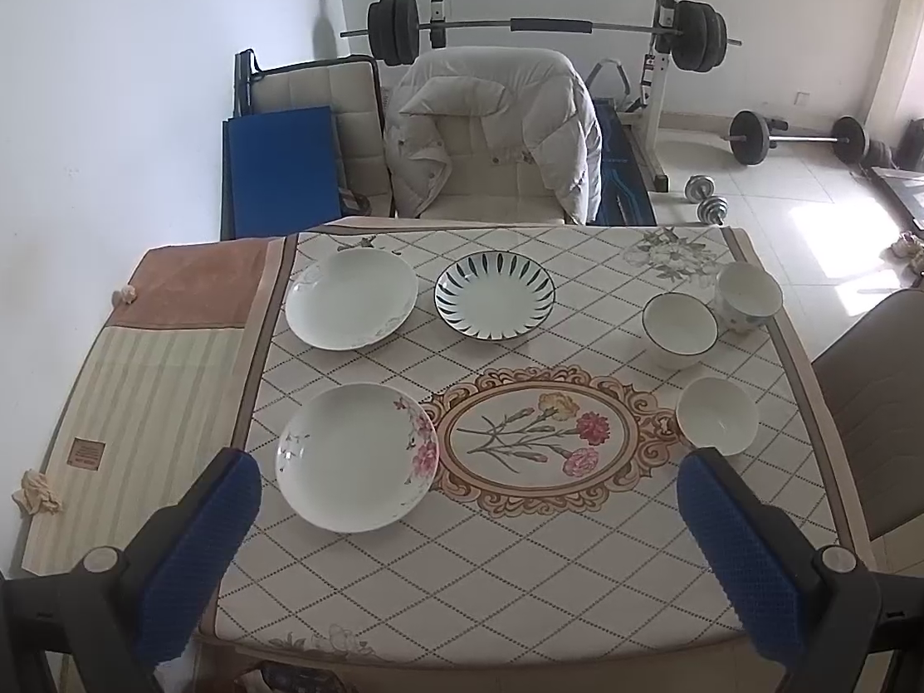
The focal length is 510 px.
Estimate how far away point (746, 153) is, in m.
2.24
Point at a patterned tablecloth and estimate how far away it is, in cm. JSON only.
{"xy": [514, 560], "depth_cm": 51.8}
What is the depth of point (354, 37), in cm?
220.9
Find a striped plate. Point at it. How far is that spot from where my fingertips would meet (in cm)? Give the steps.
Where the fingertips would meet: at (465, 434), depth ~ 13.1 cm
Striped plate: at (495, 293), depth ~ 79.0 cm
Forward = object depth - fingertip depth = 79.0 - 13.1 = 65.9 cm
Right of the fingertips ~ 4.5 cm
Down from the fingertips ~ -4.9 cm
Total distance = sqrt(forward**2 + right**2 + down**2) = sqrt(65.9**2 + 4.5**2 + (-4.9)**2) = 66.2 cm
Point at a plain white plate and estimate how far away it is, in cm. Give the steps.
Location: (352, 299)
Edge pixels: (286, 320), (417, 277)
Apparent size = sqrt((417 - 286)**2 + (320 - 277)**2) = 138 px
Real size ~ 21.9 cm
Depth = focal length * real size / apparent size = 510 * 21.9 / 138 = 80.9 cm
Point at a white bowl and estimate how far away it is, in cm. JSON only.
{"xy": [717, 415], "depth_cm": 59.7}
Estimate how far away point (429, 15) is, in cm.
203.5
